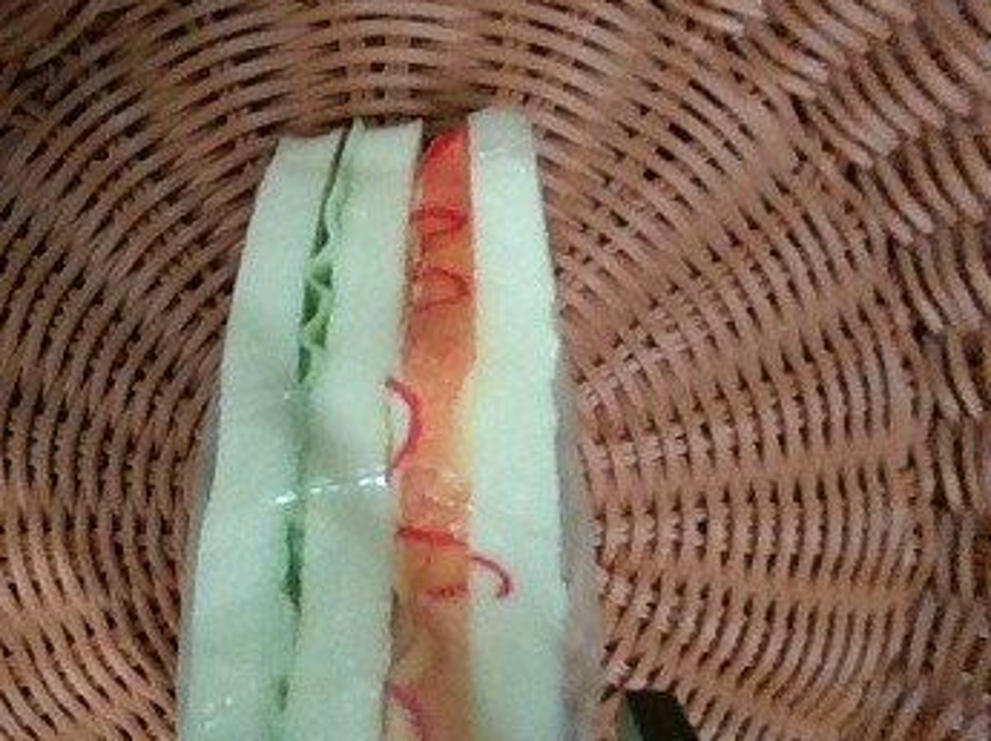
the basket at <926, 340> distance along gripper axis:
0.062 meters.
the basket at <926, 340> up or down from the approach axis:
Up.
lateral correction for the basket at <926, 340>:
Right.
